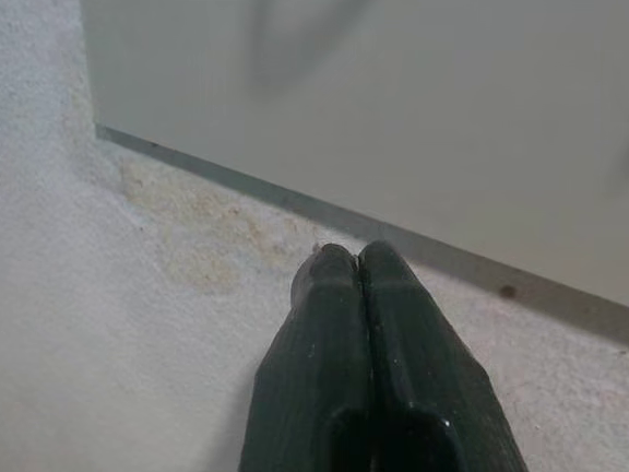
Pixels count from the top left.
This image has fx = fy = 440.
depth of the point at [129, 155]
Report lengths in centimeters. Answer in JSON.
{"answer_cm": 15}

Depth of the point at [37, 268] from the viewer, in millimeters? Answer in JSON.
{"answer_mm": 207}

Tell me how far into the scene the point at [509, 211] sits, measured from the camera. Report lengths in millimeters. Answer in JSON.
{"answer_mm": 91}

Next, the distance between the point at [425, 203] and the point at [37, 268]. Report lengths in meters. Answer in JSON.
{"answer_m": 0.19}

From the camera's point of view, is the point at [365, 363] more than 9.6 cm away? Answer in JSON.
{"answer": false}

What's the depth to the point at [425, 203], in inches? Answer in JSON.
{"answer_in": 4}

